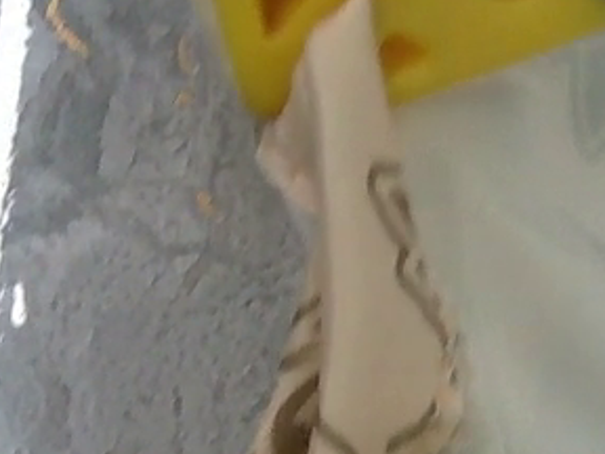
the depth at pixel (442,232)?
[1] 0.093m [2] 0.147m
[2]
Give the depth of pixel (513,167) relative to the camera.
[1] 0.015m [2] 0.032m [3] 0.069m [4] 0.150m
[4]
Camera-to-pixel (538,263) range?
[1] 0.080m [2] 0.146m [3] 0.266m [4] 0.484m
[2]
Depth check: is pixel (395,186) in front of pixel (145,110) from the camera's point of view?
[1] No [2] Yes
[2]
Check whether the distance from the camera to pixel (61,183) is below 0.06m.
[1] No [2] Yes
[1]
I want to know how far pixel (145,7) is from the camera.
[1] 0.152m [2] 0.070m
[1]
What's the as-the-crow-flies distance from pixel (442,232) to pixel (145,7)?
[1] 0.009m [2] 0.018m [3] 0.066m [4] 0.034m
[3]
